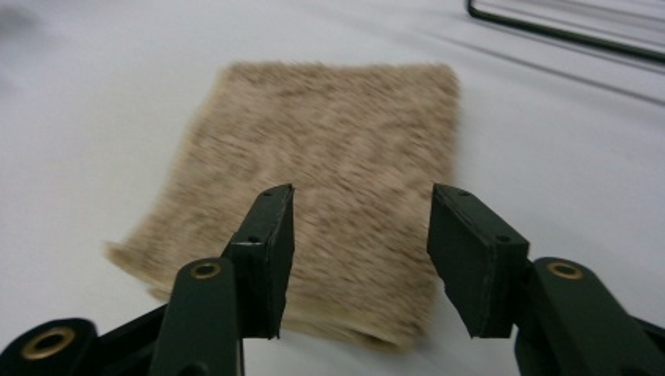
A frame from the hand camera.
Which is closer to the camera if you compare the spot at pixel (156, 273) and the spot at pixel (21, 224)? Answer in JSON. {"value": "spot at pixel (156, 273)"}
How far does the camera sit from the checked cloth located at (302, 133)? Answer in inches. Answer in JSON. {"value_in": null}
